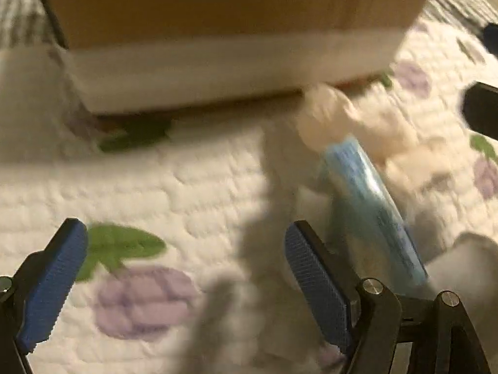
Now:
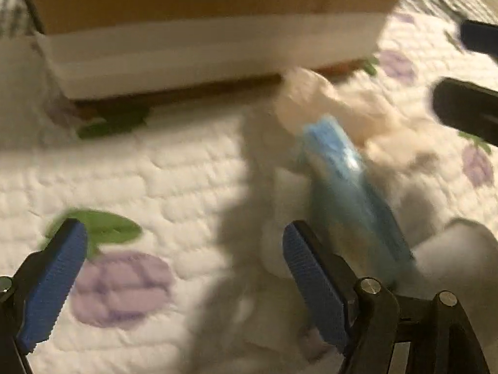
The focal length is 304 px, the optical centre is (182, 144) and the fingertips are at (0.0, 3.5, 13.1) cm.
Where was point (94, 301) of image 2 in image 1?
[118, 314]
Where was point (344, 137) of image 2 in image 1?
[364, 156]
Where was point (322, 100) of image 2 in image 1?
[344, 119]
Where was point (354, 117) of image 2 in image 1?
[374, 136]
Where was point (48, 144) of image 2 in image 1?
[69, 157]
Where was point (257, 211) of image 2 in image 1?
[277, 225]
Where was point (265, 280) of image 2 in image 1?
[284, 293]
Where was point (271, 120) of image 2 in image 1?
[292, 135]
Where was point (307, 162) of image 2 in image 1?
[329, 181]
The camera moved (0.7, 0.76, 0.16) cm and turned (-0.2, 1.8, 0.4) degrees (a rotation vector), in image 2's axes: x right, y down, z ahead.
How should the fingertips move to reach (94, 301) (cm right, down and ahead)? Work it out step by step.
Match in image 1: (118, 314)
Lens distortion: too large to triangulate
Depth by eye ≈ 12.3 cm
Right of the camera ≈ -4.1 cm
Down from the camera ≈ 7.3 cm
Offset = (right, down, depth) − fingertips = (-4.1, 7.3, 12.3) − (0.0, 3.5, 13.1) = (-4.1, 3.8, -0.8) cm
Between the fingers? no
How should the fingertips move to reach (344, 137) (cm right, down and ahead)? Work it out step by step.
Match in image 1: (364, 156)
Lens distortion: too large to triangulate
Depth by eye ≈ 11.2 cm
Right of the camera ≈ 6.7 cm
Down from the camera ≈ -0.3 cm
Offset = (right, down, depth) − fingertips = (6.7, -0.3, 11.2) − (0.0, 3.5, 13.1) = (6.7, -3.8, -1.9) cm
Between the fingers? no
